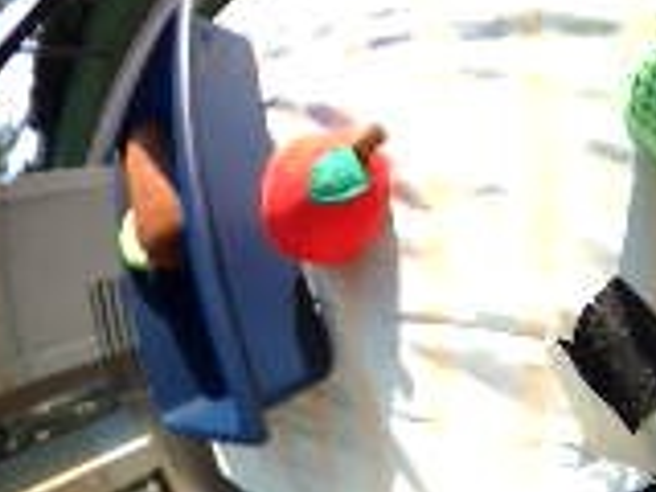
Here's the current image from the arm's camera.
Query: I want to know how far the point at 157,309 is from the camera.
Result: About 36.5 cm.
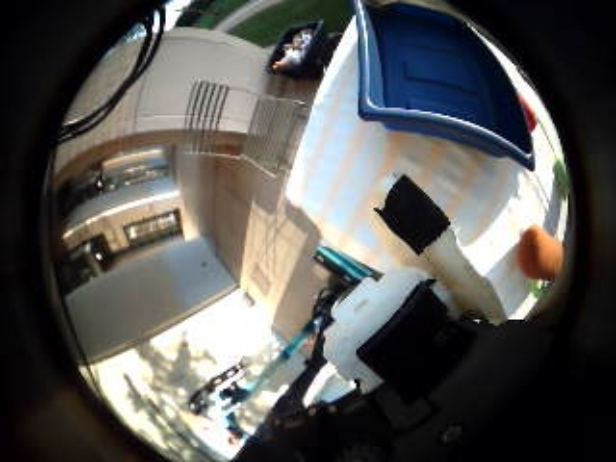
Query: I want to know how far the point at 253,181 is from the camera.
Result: About 164.9 cm.
